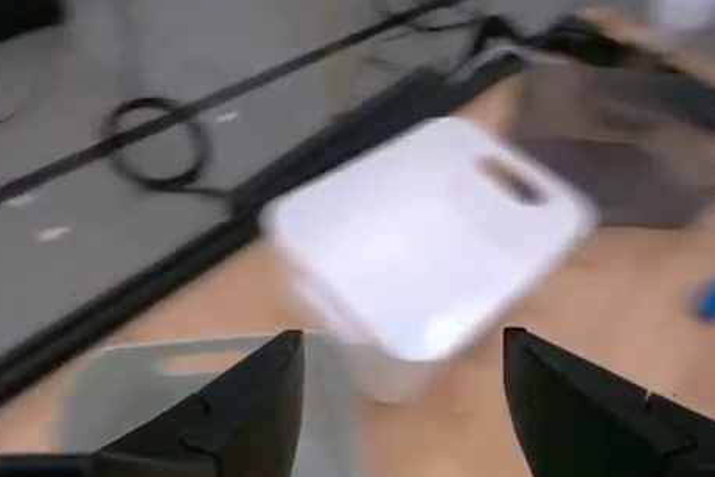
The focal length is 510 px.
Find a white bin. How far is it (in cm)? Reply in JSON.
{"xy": [417, 238], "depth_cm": 41.4}
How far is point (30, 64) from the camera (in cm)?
179.1
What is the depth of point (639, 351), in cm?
37.7
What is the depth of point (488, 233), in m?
0.42
